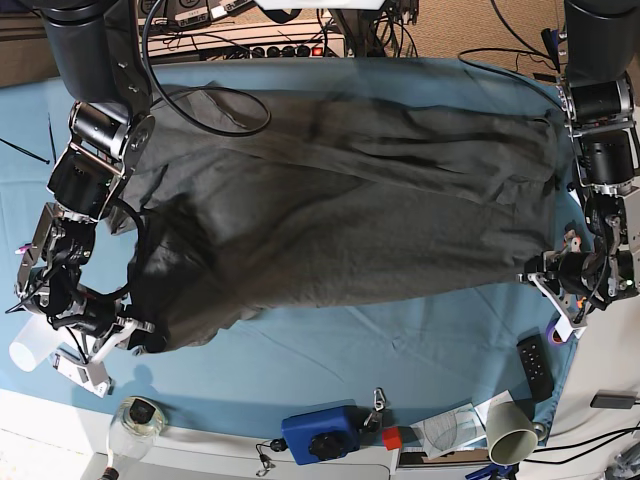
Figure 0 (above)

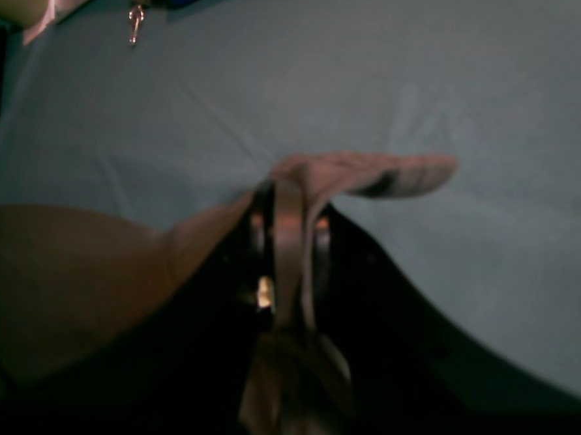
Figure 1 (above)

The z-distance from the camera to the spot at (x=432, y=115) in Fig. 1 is 0.22 meters.
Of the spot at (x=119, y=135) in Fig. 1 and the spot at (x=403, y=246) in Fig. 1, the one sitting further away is the spot at (x=119, y=135) in Fig. 1.
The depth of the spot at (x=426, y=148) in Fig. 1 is 0.22 meters.
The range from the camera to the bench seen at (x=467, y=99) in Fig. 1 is 0.22 meters.
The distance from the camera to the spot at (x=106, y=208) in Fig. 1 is 0.35 meters.
